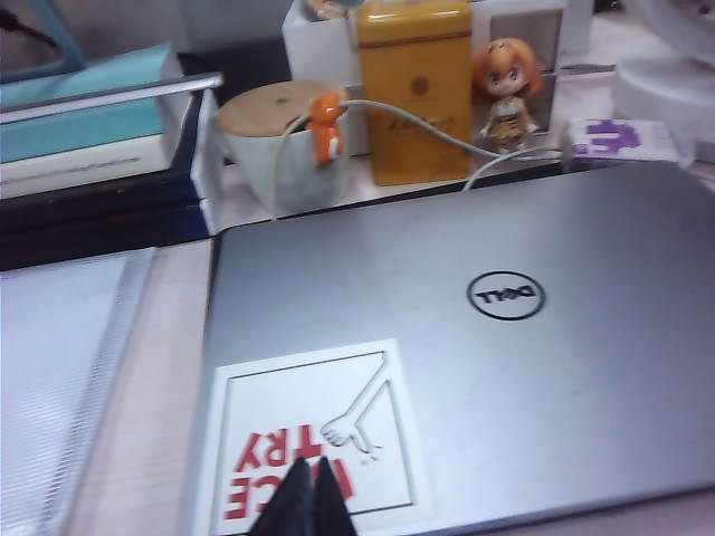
To line the hand up with the yellow tin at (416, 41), how far left or right, and how far up or down? -> Right by 4.0 cm, up by 2.8 cm
Say the depth of the yellow tin. -> 36.8 cm
what depth is the laptop at -> 26.3 cm
Must the jaws be moved left so they line up with the laptop? Return a boolean. -> False
